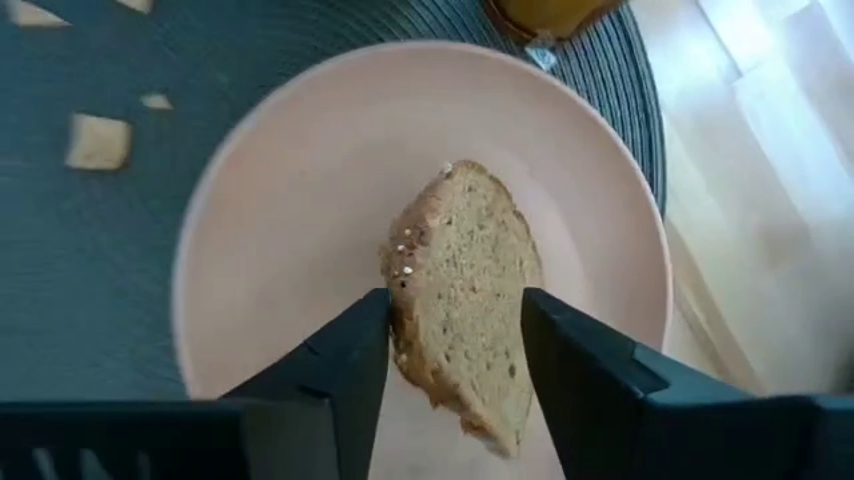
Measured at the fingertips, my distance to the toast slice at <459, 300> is 0.4 inches.
